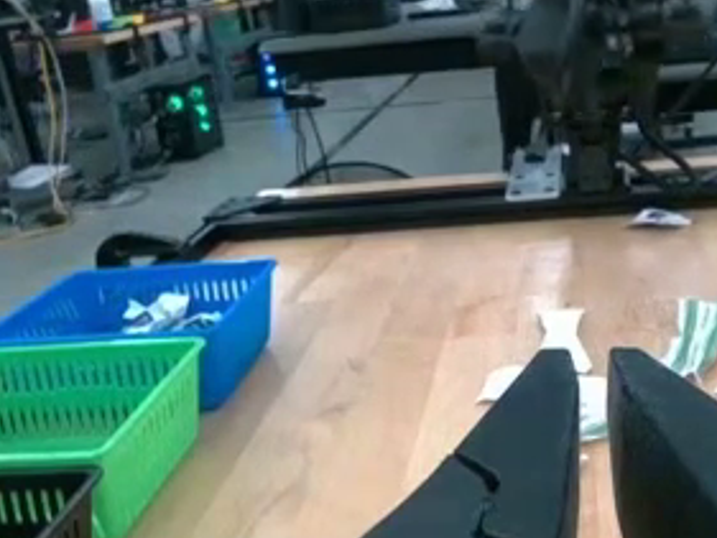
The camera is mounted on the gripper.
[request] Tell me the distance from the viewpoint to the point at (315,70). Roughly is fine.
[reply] 1.24 metres
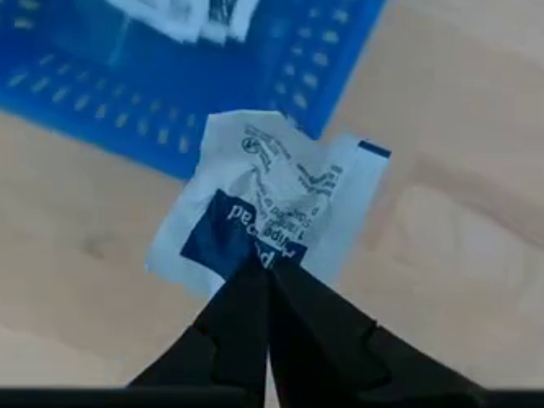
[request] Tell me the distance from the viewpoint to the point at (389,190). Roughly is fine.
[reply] 0.22 metres
